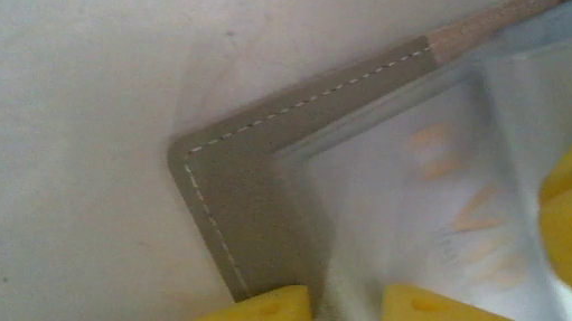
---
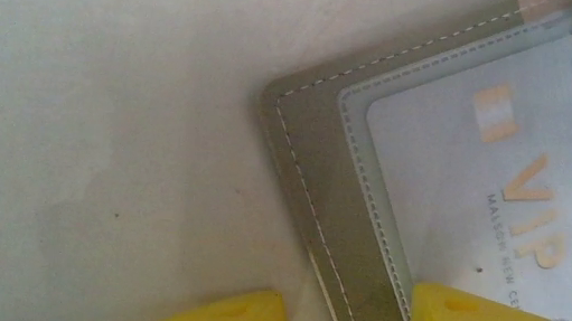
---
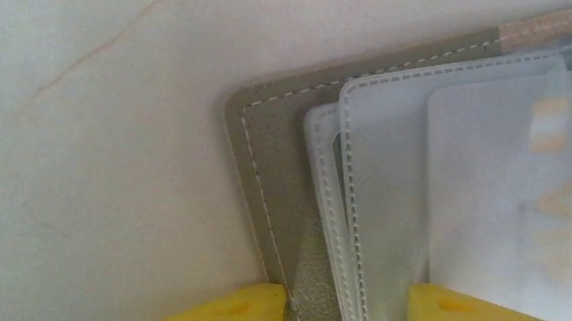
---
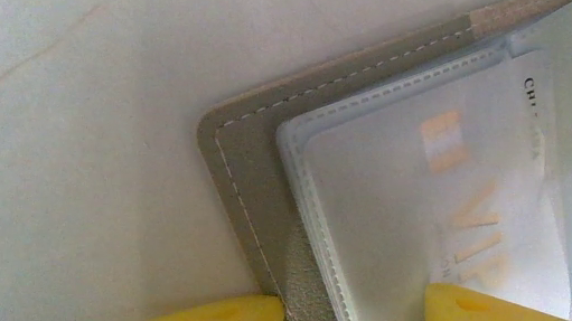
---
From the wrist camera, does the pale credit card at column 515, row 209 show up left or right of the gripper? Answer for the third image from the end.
Right
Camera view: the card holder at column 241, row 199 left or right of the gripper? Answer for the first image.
Left
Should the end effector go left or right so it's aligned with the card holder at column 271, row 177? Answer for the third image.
Left
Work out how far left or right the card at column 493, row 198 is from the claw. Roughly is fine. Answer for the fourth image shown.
0.03 m right
